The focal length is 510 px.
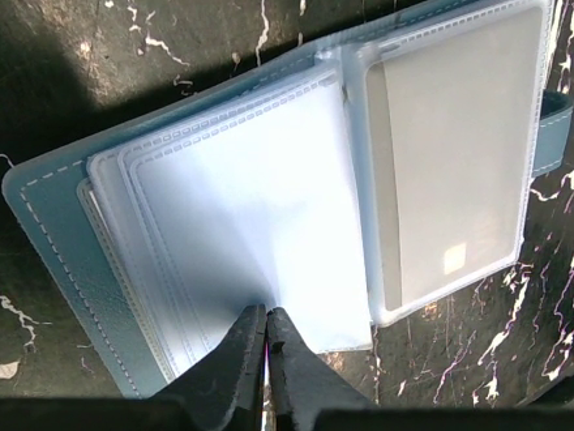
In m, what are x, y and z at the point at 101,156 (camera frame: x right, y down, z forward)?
(-0.038, -0.012, 0.104)

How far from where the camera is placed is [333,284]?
0.15 metres

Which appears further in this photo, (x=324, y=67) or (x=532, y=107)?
(x=532, y=107)

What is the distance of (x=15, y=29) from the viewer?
94 mm

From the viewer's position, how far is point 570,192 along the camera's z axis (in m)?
0.23

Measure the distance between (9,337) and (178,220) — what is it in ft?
0.16

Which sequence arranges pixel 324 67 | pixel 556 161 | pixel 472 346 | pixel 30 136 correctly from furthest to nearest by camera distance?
pixel 472 346, pixel 556 161, pixel 324 67, pixel 30 136

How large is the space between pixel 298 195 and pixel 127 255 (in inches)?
1.78

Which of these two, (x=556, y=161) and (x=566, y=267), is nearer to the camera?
(x=556, y=161)

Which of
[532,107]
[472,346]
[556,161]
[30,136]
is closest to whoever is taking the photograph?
[30,136]

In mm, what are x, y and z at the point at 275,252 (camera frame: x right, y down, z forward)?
(-3, 10, 137)

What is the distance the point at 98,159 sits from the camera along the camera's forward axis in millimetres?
104

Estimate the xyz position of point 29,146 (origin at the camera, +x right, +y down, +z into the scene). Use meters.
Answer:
(-0.053, -0.014, 0.103)

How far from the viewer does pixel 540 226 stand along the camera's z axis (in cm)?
22.6

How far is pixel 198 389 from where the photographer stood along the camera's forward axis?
0.266 ft

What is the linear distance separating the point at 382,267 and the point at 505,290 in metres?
0.10

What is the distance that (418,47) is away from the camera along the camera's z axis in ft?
0.42

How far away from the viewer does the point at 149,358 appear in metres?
0.14

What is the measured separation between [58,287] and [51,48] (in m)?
0.05

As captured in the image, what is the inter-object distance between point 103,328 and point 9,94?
60 millimetres

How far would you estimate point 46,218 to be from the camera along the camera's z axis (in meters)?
0.10
